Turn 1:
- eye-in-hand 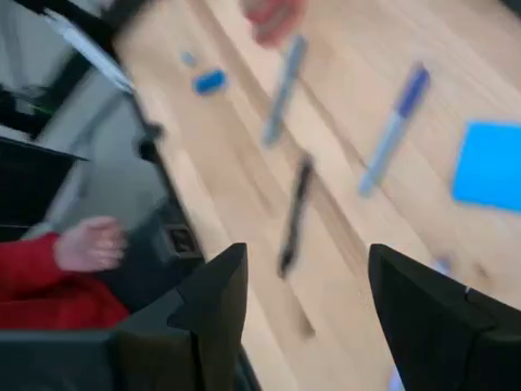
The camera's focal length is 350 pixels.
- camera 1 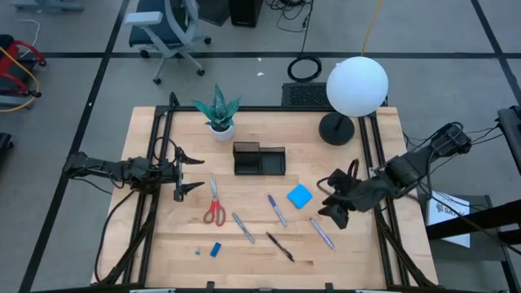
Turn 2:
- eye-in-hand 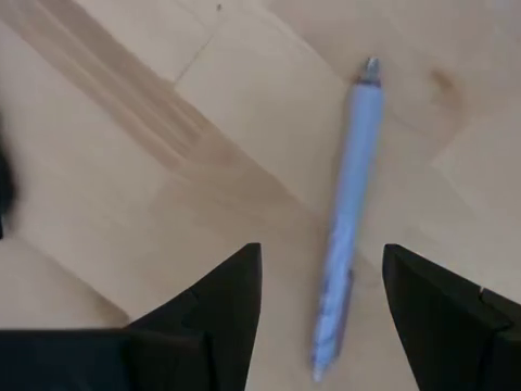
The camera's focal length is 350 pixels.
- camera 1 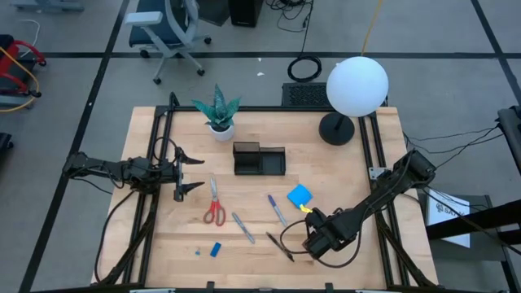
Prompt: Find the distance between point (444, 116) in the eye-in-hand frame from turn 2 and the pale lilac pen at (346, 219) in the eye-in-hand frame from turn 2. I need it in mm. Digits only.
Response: 57

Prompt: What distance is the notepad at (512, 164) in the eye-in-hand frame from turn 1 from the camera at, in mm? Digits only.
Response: 279

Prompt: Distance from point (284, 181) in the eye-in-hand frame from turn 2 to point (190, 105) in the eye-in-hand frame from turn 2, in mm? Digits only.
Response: 49

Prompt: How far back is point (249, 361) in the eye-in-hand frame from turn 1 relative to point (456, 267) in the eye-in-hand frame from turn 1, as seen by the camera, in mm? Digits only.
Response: 103

